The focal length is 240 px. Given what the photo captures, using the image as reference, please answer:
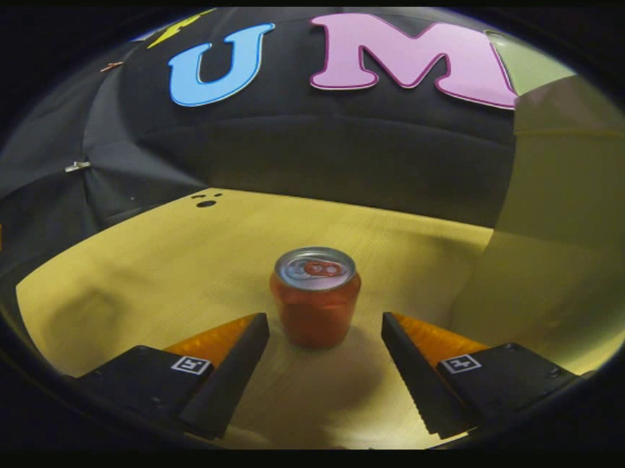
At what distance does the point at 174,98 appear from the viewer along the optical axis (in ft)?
1.36

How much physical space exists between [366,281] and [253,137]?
1.490 feet

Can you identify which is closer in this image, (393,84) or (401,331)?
(401,331)

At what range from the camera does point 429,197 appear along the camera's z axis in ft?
1.51

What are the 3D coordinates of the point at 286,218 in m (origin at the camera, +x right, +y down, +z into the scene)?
(-0.055, -0.038, 0.477)

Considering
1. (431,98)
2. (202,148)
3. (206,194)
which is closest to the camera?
(431,98)

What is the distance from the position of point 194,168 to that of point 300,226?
42.0cm

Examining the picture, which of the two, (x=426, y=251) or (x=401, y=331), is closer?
(x=401, y=331)

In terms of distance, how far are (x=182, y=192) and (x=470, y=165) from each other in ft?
2.61

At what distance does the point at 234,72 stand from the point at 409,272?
580mm

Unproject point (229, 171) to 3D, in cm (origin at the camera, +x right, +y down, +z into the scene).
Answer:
(-23.7, -19.9, 59.5)

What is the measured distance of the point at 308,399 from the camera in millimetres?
140

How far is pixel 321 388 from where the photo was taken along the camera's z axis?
5.95 inches

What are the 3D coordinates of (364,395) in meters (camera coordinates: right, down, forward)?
(0.041, 0.153, 0.141)

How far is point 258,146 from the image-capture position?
517mm

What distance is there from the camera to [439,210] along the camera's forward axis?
1.564 ft

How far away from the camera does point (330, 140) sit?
44.3 cm

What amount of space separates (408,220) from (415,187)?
0.08 metres

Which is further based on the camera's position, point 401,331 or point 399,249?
point 399,249

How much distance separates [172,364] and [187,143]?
25.43 inches

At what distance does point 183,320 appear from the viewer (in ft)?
0.72

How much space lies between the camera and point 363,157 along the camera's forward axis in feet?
1.47

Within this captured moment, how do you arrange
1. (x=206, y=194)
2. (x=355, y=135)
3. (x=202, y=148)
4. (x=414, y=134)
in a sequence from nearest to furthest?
1. (x=414, y=134)
2. (x=355, y=135)
3. (x=202, y=148)
4. (x=206, y=194)
